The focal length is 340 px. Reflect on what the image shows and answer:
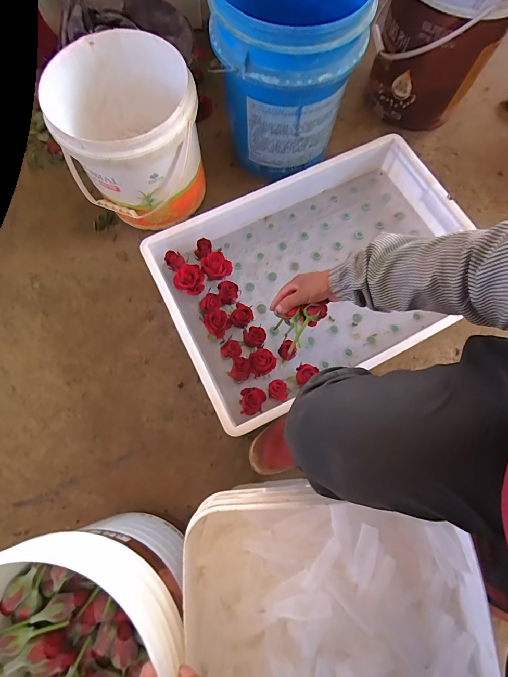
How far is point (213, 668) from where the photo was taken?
377 mm

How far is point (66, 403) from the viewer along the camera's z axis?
0.748 meters

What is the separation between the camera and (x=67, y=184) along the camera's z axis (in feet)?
2.899

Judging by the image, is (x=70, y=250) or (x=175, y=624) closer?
(x=175, y=624)

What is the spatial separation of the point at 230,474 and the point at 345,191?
27.85 inches

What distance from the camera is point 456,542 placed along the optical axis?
1.218 feet

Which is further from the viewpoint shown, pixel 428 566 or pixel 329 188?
pixel 329 188

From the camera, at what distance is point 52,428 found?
733 mm

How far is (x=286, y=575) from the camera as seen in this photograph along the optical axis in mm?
385

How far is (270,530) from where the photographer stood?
1.303 ft

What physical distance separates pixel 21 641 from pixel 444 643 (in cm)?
53.6

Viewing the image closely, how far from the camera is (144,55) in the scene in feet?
2.272

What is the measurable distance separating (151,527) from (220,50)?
34.32 inches

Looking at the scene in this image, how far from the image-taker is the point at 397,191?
821 millimetres

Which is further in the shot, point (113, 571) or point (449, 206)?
point (449, 206)

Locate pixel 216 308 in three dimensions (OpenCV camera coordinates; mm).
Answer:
(-75, -59, 670)

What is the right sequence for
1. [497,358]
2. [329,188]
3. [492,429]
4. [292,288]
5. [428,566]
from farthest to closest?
[329,188] > [292,288] > [428,566] > [497,358] > [492,429]

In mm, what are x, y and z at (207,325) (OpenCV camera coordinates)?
(-91, -26, 669)

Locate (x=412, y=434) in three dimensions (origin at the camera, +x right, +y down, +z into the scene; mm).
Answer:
(128, 78, 274)

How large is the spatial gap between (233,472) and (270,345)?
0.282 meters

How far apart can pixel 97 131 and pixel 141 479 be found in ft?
2.560

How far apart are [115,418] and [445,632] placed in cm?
65.1

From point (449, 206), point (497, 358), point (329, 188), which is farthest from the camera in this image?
point (329, 188)
